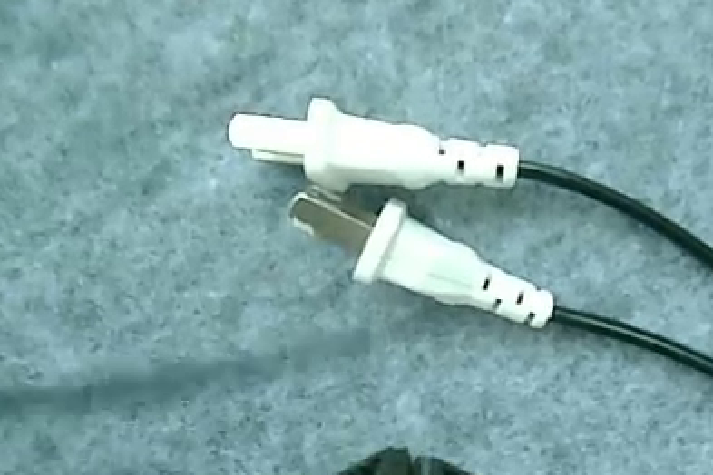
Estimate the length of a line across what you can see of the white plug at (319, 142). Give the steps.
True size: about 4.8 cm
Edge pixels: (230, 119), (486, 186)
Size in pixels = sqrt((486 - 230)^2 + (186 - 119)^2) = 265 px
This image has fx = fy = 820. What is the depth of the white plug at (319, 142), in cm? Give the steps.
Distance from the camera = focal length * true size / size in pixels = 820 * 4.8 / 265 = 14.9 cm
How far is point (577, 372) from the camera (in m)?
0.16
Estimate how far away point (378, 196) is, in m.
0.16
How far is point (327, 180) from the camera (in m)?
0.15
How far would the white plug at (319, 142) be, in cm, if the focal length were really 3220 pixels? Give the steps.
Distance from the camera = focal length * true size / size in pixels = 3220 * 4.8 / 265 = 58.3 cm
